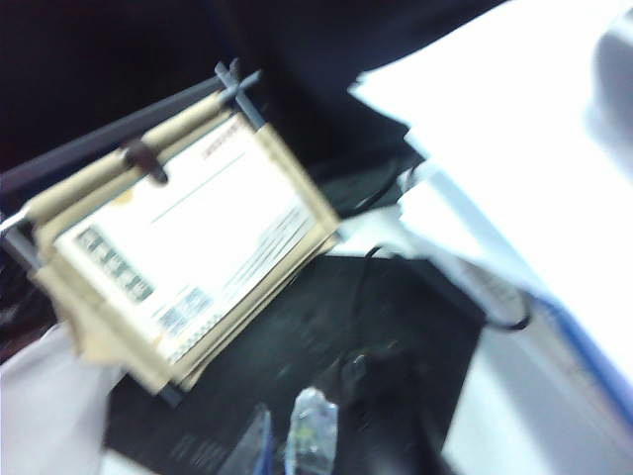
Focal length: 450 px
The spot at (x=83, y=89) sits 41.1cm from the camera.
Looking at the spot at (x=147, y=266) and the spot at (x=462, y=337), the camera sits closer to the spot at (x=462, y=337).
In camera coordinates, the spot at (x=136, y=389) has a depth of 32.5cm.
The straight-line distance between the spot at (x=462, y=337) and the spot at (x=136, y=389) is 22.9cm.
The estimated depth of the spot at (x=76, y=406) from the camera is 33.3cm.
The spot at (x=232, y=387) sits 29.8cm from the camera.
